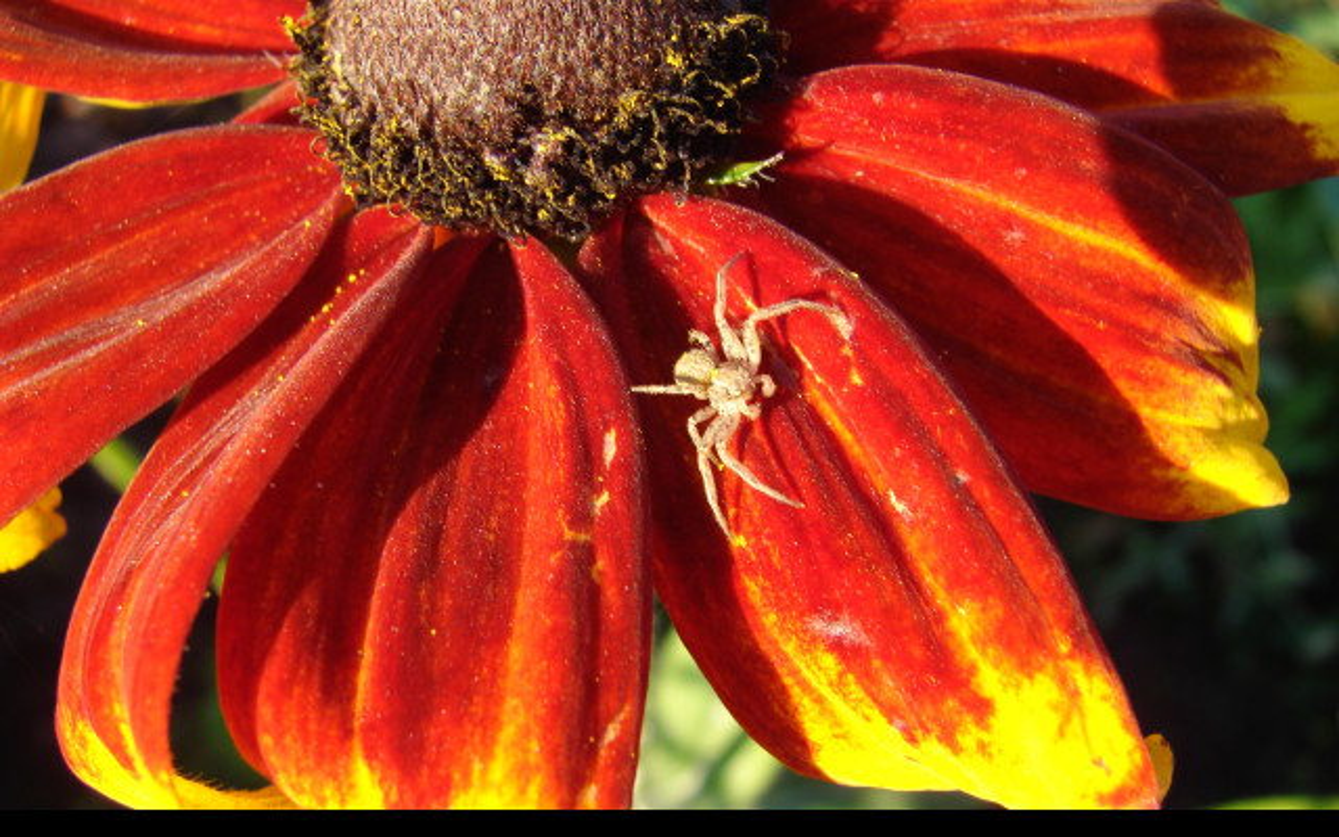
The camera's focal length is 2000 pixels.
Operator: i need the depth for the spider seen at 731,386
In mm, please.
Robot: 91
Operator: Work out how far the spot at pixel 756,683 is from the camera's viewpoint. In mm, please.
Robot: 95
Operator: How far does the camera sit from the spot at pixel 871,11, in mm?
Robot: 108
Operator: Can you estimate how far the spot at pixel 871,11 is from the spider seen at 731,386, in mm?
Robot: 28
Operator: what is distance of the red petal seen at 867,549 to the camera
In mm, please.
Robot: 92
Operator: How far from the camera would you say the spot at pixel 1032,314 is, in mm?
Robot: 100
